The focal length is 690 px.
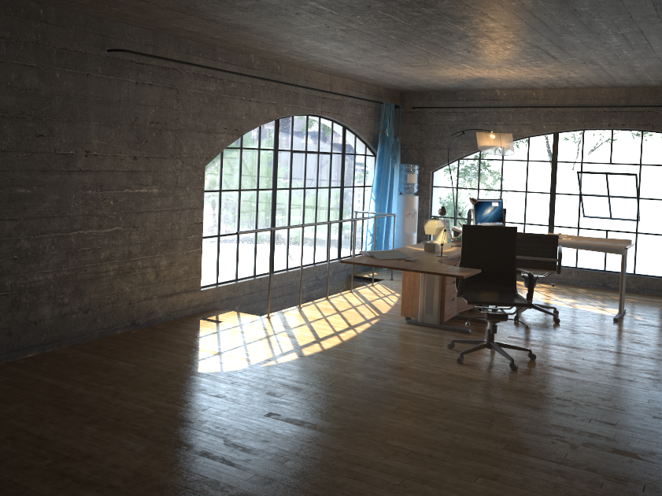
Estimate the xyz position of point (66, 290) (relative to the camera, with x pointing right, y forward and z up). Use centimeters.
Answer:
(-199, 520, -32)

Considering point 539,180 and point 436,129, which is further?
point 539,180

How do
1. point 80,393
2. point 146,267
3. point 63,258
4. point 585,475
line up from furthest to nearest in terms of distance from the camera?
point 146,267
point 63,258
point 80,393
point 585,475

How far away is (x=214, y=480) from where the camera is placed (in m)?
3.28

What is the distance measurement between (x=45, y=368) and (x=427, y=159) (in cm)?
650

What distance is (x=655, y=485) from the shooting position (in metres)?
3.50

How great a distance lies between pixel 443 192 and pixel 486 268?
21330 mm

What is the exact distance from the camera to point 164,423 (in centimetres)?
392

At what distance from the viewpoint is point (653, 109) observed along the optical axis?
27.7 feet

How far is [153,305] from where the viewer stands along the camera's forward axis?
6.03m

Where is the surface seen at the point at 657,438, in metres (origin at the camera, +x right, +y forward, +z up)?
(1.83, 4.10, -1.06)

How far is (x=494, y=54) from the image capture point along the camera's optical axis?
633 cm

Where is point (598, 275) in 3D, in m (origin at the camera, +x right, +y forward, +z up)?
(3.36, 8.96, -0.34)

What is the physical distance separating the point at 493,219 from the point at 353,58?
242 cm

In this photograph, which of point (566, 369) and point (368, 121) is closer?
point (566, 369)

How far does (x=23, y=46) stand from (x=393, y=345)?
11.8 ft

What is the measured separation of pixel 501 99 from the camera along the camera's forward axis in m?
9.33

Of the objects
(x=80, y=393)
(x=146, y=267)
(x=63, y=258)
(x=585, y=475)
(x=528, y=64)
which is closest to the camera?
(x=585, y=475)

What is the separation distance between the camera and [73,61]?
16.4 ft

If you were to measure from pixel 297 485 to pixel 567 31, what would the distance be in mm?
3779

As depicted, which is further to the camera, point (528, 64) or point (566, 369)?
point (528, 64)

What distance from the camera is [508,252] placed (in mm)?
5673

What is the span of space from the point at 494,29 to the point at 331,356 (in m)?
2.76
